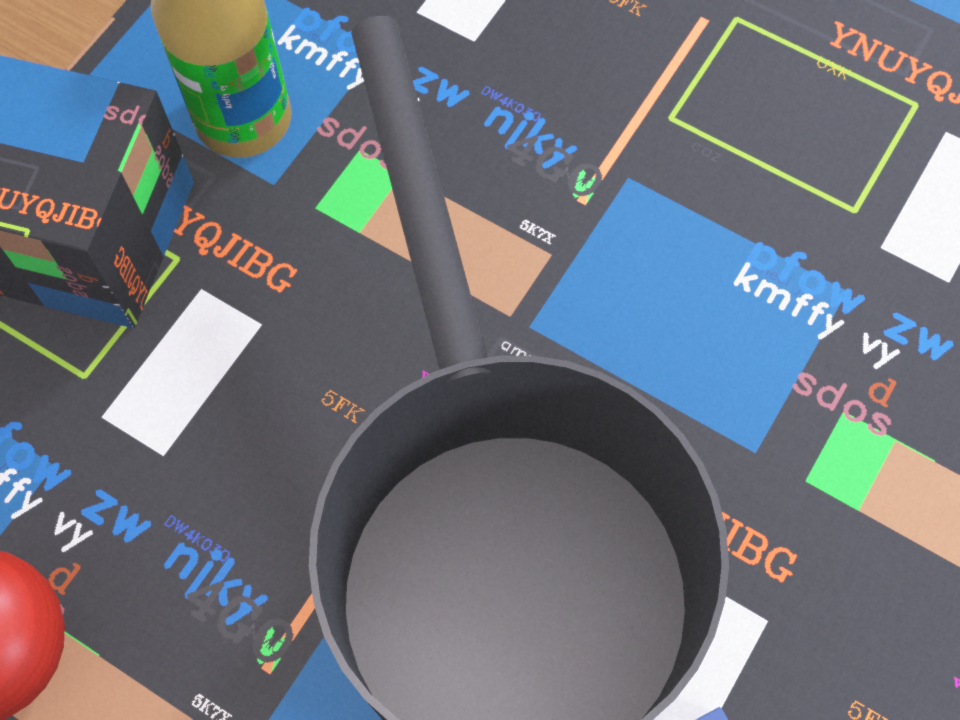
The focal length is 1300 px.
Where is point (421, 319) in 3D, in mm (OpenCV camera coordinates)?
(-30, -21, 671)

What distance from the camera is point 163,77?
28.77 inches

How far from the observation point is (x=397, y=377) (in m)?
0.659

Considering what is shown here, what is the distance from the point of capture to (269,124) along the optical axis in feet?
2.277

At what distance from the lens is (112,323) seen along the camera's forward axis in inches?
26.45

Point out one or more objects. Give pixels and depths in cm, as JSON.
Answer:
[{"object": "pot", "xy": [506, 506], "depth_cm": 62.8}]

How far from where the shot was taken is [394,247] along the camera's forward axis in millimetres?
688

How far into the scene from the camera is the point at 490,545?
620 millimetres

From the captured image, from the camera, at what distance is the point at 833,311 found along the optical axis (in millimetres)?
671

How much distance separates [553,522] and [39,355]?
27.6 cm

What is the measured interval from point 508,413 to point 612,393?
68mm

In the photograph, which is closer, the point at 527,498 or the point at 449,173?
the point at 527,498

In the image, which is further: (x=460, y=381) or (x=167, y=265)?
(x=167, y=265)

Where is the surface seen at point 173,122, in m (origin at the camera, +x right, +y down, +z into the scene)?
(-0.170, -0.131, 0.719)

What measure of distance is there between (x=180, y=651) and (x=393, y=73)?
0.284 m

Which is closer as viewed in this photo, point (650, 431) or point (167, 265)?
point (650, 431)

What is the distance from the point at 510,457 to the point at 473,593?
2.74 inches

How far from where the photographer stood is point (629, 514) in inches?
24.63
